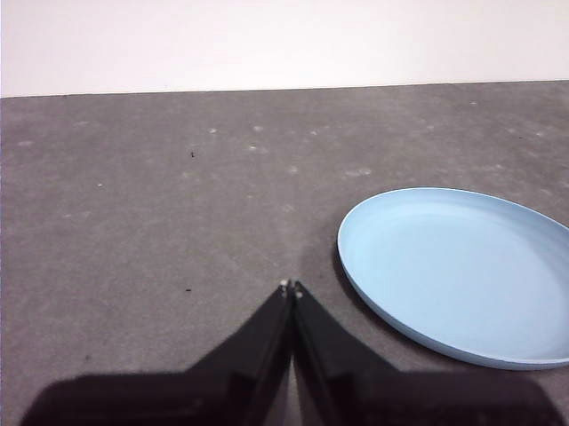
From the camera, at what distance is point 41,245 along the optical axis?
1.117 ft

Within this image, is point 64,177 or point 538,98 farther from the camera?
point 538,98

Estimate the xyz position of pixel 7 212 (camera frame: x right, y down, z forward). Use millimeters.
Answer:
(-268, -1, 382)

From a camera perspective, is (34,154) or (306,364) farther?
(34,154)

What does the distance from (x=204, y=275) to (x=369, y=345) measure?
5.26 inches

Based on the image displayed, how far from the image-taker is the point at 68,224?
0.37 meters

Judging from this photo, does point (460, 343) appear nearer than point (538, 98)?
Yes

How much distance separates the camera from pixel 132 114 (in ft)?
2.06

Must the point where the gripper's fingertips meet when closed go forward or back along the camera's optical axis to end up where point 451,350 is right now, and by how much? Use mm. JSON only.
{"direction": "forward", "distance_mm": 105}

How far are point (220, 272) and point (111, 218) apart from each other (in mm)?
135

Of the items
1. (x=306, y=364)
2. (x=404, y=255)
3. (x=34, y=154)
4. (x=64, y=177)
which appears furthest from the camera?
(x=34, y=154)

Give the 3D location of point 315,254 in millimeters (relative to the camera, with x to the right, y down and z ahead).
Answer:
(20, 35, 341)

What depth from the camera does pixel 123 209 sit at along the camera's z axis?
393 mm

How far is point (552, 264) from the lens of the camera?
1.059ft

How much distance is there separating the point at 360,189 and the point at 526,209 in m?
0.16

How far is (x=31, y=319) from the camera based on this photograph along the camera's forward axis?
0.27m

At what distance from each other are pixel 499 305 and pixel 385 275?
8.1 centimetres

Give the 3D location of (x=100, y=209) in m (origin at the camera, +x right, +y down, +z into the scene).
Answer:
(-0.183, -0.004, 0.390)

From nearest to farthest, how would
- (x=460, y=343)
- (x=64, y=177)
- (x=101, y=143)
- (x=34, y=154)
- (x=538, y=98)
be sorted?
(x=460, y=343)
(x=64, y=177)
(x=34, y=154)
(x=101, y=143)
(x=538, y=98)

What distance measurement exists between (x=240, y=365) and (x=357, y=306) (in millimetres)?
220

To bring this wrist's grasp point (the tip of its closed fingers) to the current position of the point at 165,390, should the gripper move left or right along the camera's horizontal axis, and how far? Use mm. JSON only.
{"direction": "left", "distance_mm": 17}

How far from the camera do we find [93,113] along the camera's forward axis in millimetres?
622

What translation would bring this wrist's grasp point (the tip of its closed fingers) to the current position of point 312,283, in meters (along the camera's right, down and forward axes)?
(0.016, 0.027, 0.178)

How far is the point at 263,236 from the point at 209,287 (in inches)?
3.04

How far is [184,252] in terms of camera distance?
1.109 ft

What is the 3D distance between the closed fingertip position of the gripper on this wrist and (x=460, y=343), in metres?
0.18

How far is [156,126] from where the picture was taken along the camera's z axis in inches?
23.00
